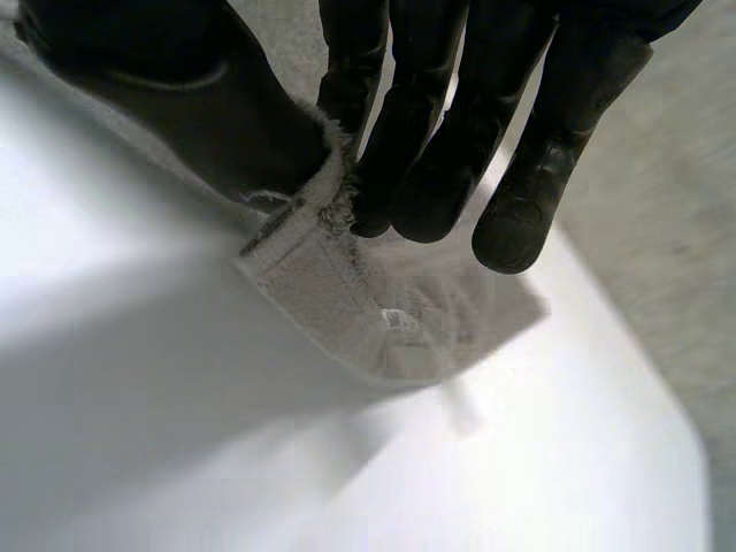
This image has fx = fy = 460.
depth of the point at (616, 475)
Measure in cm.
42.3
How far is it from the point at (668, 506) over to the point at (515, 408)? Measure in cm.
22.7
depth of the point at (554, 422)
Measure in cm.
40.8
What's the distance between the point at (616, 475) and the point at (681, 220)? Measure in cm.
32.4
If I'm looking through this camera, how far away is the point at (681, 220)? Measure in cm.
55.2
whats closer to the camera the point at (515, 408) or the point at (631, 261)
point at (515, 408)
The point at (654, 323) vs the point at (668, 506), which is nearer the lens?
point at (668, 506)
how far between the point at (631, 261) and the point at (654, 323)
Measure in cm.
8.9
